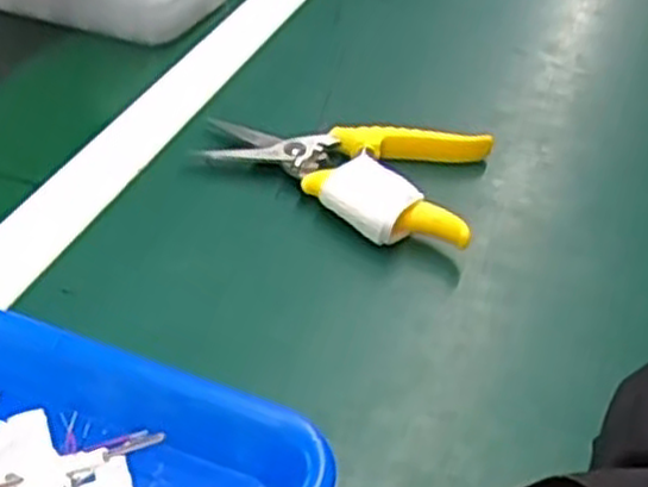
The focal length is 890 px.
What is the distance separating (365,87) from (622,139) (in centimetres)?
20.5

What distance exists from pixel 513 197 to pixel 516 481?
201 millimetres

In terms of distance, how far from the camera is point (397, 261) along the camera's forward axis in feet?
1.52

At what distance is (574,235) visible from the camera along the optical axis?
486 millimetres

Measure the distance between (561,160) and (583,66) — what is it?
0.14 m

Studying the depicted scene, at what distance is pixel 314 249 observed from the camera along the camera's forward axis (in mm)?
466

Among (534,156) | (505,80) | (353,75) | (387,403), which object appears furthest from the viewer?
(353,75)

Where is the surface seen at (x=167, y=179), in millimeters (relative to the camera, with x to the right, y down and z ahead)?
(-90, -36, 510)

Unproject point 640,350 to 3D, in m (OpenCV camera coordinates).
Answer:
(0.147, 0.050, 0.408)

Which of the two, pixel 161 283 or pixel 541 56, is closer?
pixel 161 283

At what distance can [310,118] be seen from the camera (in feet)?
2.42

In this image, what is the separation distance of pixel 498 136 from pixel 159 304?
24.7cm

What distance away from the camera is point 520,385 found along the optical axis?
1.298ft

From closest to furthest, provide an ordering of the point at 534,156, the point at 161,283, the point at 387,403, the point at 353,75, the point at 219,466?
the point at 219,466 < the point at 387,403 < the point at 161,283 < the point at 534,156 < the point at 353,75

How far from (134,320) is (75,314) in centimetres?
2.8

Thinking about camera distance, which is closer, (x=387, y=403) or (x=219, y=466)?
(x=219, y=466)

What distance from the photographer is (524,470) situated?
0.35m

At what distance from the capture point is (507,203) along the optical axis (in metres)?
0.50

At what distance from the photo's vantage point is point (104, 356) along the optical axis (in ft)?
1.18

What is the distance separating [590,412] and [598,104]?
0.967 feet

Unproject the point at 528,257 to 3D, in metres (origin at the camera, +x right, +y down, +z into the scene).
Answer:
(0.108, 0.008, 0.468)

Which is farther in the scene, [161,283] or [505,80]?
[505,80]

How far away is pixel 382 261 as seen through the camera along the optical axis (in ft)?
1.52
